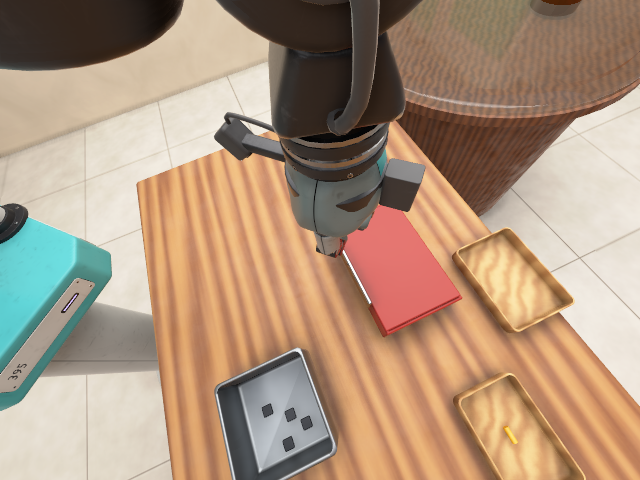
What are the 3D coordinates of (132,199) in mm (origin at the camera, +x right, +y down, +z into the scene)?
(-1230, -266, 1673)

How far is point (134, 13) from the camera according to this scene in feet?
0.226

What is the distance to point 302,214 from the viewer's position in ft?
0.525

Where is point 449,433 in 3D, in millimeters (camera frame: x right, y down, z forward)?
(196, 293, 387)

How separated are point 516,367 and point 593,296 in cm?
118.5

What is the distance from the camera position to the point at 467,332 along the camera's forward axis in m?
0.443

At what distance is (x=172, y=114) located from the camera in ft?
6.581

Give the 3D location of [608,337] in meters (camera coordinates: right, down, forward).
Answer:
(1.226, 0.414, 1.084)

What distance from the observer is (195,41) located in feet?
6.173

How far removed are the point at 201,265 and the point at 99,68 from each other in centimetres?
219.2

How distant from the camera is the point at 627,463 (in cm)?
35.4

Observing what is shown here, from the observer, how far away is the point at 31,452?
1.113 metres

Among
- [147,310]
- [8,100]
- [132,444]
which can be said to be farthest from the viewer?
[8,100]

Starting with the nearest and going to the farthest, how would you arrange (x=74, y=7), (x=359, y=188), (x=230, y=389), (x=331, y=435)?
(x=74, y=7) → (x=359, y=188) → (x=331, y=435) → (x=230, y=389)

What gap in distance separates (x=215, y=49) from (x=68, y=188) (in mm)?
1471

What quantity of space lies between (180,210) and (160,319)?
10.06 inches

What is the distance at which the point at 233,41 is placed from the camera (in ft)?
6.479

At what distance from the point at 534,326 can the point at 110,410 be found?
63.83 inches

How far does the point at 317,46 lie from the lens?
0.231ft

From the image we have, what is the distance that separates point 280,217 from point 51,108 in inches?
96.40

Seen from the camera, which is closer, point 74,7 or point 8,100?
point 74,7

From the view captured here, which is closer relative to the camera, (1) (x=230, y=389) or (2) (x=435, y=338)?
(1) (x=230, y=389)
